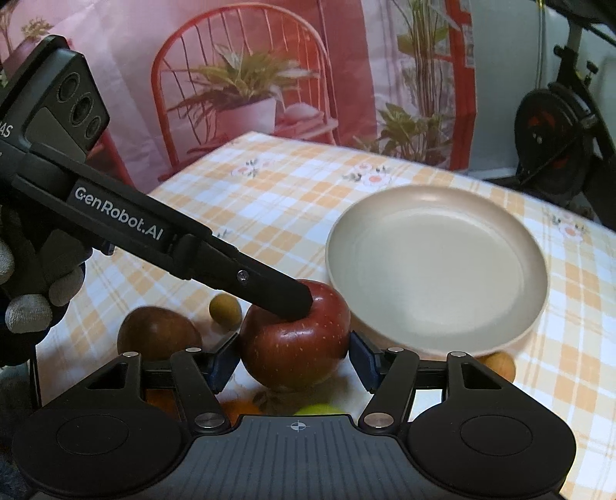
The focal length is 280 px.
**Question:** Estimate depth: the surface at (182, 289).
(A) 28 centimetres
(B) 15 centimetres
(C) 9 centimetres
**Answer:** A

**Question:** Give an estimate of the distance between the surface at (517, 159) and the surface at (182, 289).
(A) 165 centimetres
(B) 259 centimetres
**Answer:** A

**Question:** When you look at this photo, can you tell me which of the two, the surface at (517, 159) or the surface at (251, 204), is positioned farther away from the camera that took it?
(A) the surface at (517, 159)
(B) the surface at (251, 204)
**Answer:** A

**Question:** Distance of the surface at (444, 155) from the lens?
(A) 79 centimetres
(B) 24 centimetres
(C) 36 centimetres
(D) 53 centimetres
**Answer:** A

